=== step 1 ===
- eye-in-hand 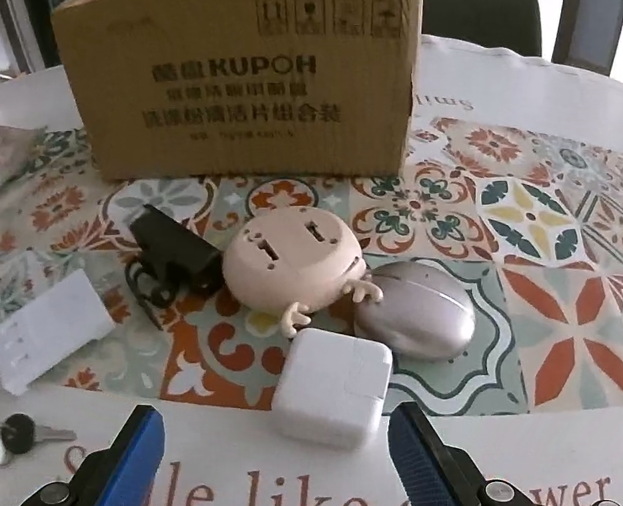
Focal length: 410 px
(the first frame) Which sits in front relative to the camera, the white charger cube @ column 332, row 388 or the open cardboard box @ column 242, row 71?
white charger cube
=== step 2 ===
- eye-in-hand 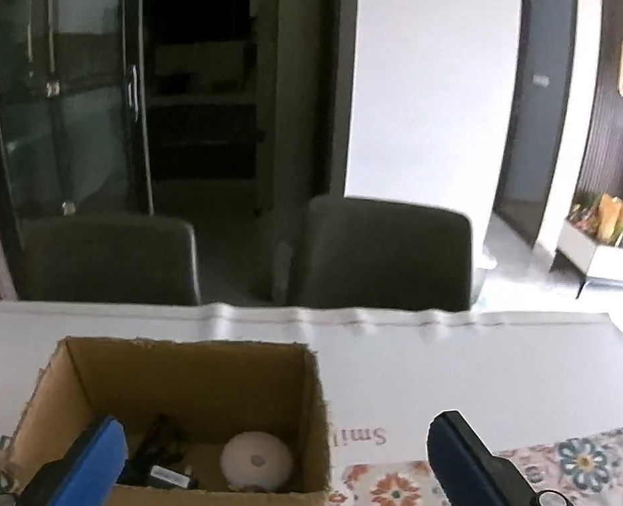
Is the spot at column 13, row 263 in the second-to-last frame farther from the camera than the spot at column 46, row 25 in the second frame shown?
no
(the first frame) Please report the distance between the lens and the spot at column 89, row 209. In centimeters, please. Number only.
27.9
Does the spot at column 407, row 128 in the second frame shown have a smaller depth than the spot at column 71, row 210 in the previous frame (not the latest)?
no
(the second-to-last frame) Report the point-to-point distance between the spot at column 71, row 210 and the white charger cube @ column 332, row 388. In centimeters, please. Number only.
24.8
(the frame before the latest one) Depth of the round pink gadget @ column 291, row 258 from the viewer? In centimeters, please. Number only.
19.3
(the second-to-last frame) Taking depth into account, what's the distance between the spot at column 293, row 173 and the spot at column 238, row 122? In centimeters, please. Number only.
5.6
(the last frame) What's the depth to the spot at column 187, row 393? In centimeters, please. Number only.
36.1
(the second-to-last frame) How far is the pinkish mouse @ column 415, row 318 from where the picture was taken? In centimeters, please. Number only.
18.3
